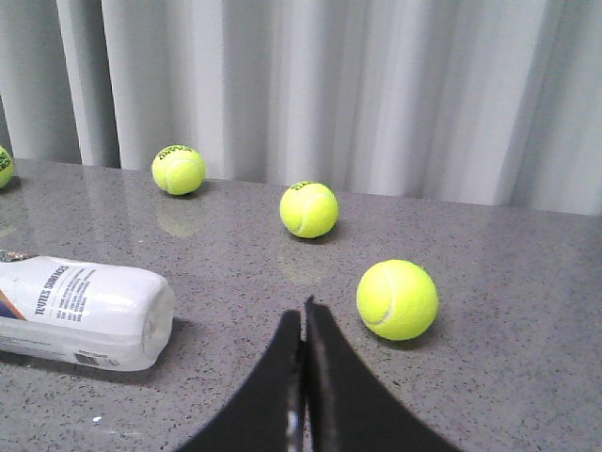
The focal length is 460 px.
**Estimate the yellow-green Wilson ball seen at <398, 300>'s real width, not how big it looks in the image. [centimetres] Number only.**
6.5

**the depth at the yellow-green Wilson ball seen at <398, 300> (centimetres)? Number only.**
36.5

